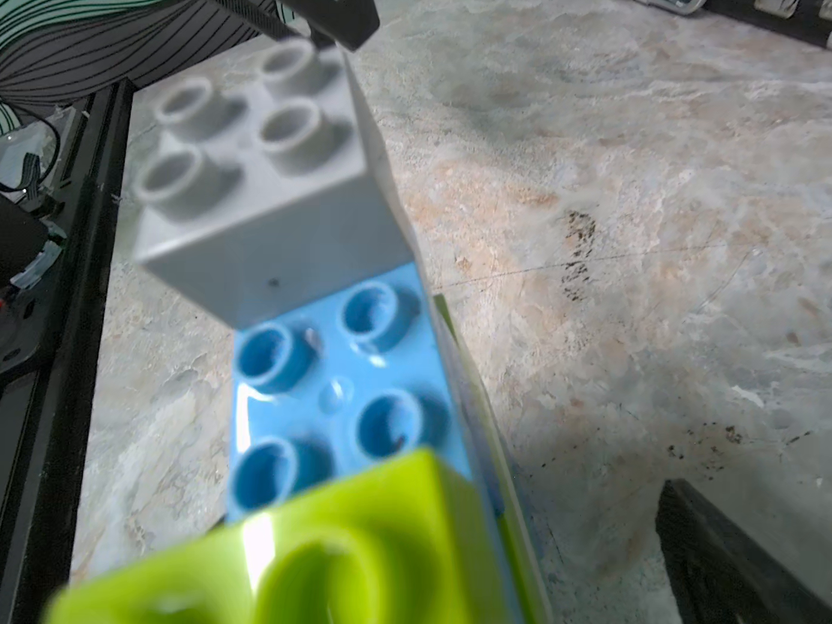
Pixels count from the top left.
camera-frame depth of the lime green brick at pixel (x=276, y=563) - 3.5 centimetres
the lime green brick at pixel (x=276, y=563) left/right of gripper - left
